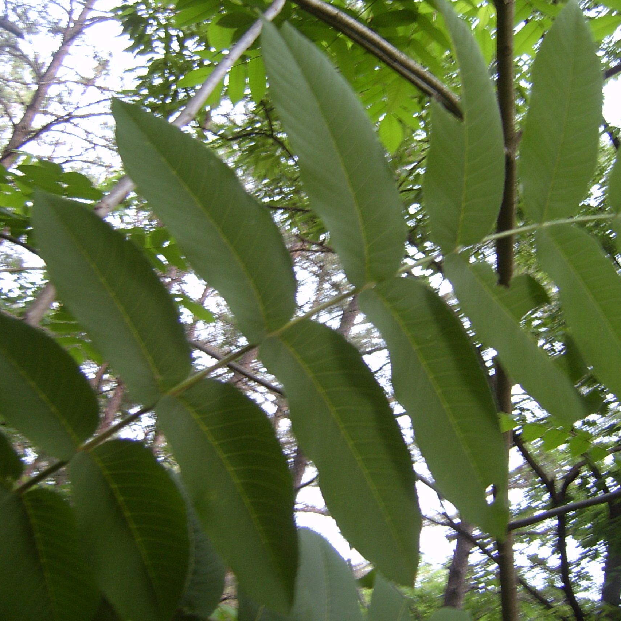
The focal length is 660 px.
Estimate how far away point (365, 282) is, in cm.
30.9
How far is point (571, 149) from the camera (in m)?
0.338
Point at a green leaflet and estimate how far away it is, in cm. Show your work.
Location: (337, 155)
Opposite edges: (282, 28), (389, 276)
Size in the image = √((389 - 282)² + (276 - 28)²) = 270 px
True size ≈ 12.4 cm
Depth = focal length · true size / size in the image = 660 · 12.4 / 270 = 30.3 cm
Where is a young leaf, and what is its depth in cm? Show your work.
Location: (349, 443)
Opposite edges: (297, 324), (411, 582)
Size in the image = √((411 - 297)² + (582 - 324)²) = 282 px
True size ≈ 12.1 cm
Depth = focal length · true size / size in the image = 660 · 12.1 / 282 = 28.3 cm
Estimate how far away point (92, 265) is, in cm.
27.2
